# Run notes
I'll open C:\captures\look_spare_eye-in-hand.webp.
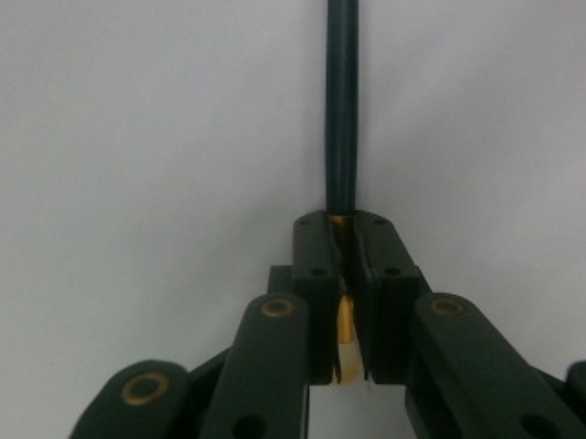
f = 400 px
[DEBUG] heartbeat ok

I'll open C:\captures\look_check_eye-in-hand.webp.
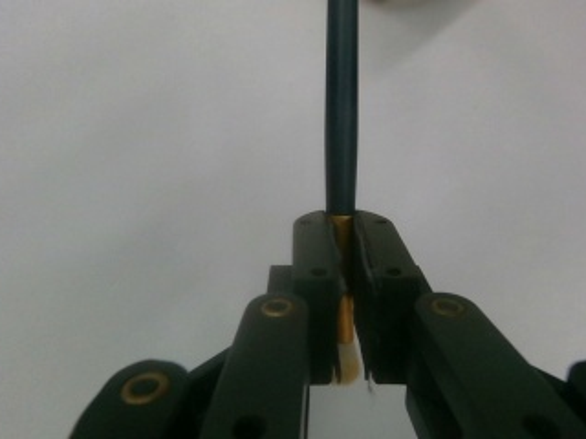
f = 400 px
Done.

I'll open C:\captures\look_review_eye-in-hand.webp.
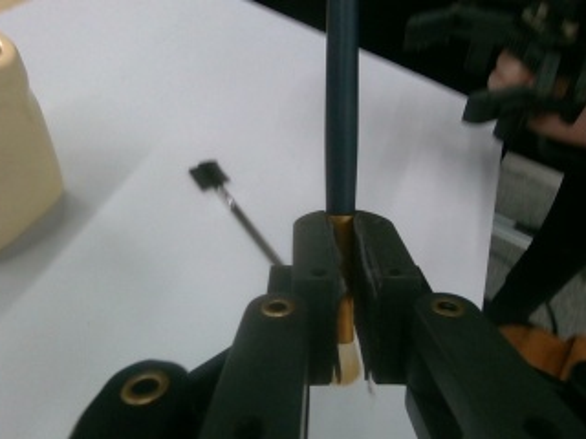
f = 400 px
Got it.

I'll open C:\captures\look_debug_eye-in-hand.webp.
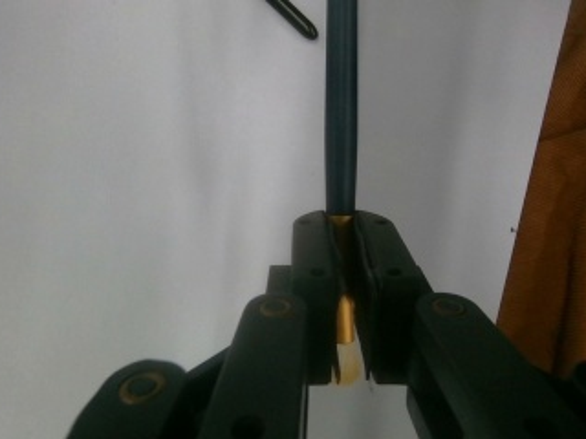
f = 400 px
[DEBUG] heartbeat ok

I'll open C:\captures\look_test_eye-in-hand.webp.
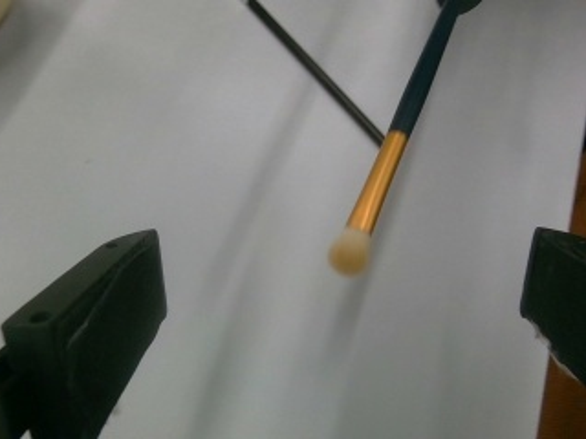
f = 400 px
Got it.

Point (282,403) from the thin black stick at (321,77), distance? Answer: about 6.3 inches
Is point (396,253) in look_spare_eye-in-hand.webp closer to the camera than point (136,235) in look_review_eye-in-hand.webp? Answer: yes
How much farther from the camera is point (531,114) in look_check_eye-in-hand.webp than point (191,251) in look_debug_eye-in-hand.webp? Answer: 1.9 inches
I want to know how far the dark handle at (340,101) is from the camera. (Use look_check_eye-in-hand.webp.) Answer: about 3.1 inches
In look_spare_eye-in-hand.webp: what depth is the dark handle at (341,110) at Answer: about 3.7 inches
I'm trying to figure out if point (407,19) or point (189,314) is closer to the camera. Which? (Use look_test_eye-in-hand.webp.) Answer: point (189,314)
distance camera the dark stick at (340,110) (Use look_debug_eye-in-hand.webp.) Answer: about 3.6 inches
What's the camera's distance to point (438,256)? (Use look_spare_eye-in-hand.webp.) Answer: about 4.4 inches
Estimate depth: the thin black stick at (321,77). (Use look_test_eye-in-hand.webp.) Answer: about 8.3 inches
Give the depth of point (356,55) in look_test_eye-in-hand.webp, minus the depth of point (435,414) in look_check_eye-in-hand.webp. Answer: 6.2 inches
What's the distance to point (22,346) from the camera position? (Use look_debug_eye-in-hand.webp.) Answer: about 5.8 inches
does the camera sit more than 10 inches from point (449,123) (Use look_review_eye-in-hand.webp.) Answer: yes
